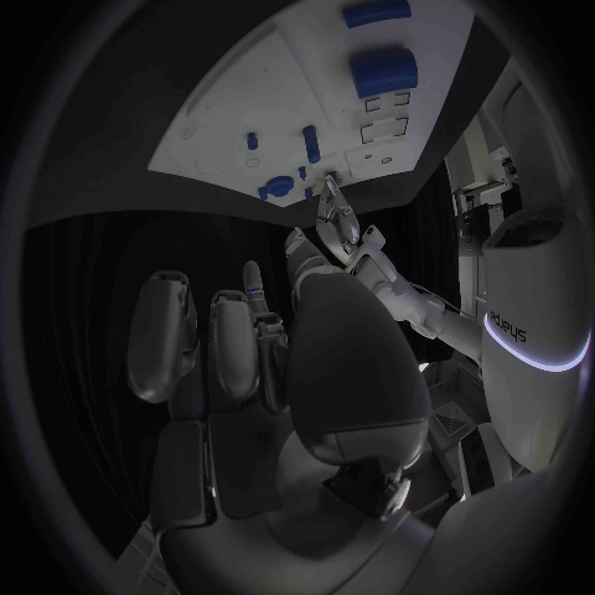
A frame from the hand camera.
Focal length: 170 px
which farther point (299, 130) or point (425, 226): point (425, 226)
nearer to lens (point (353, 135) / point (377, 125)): point (377, 125)
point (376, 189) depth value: 44 cm
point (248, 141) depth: 16 cm
